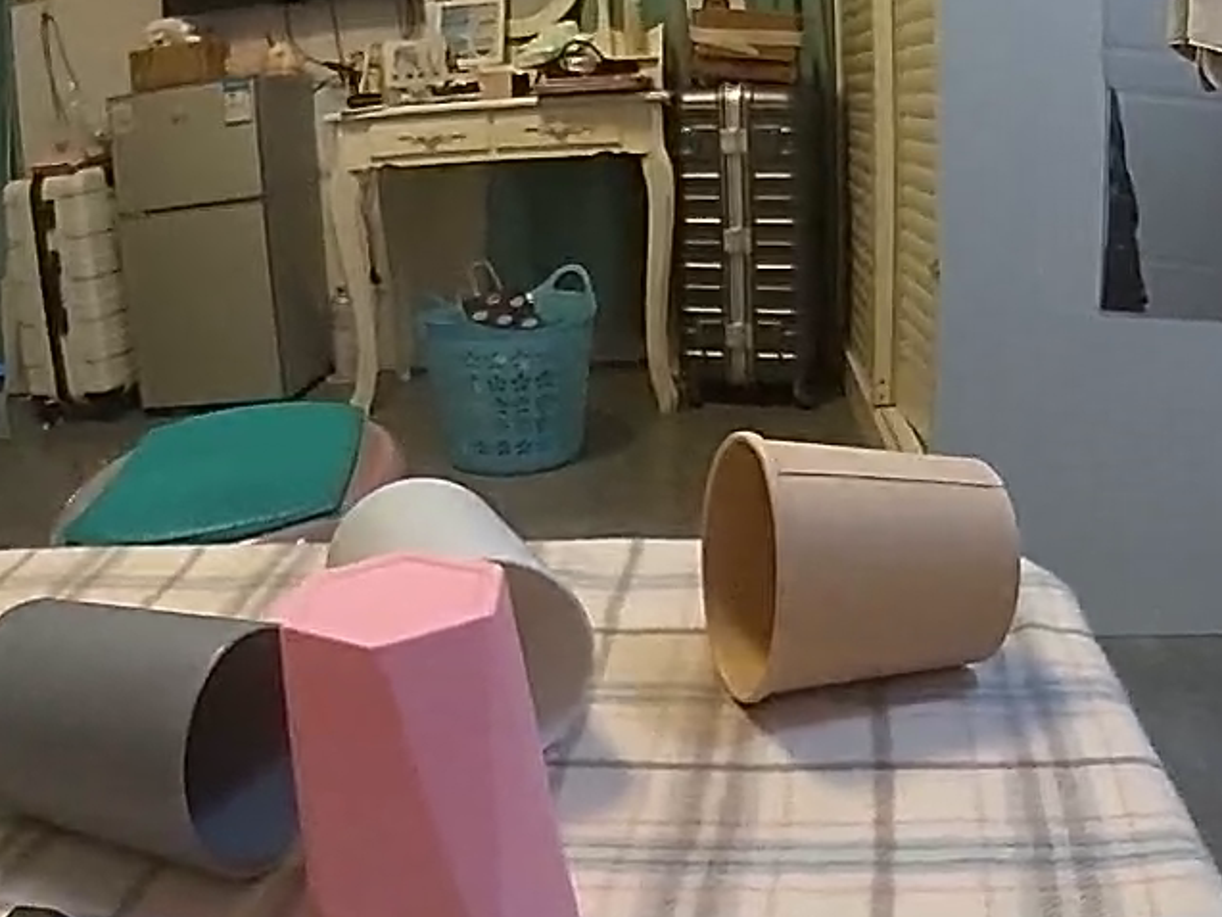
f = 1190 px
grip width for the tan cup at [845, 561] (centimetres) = 7.3
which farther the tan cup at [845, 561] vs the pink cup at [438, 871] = tan cup
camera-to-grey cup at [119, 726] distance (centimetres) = 28.8
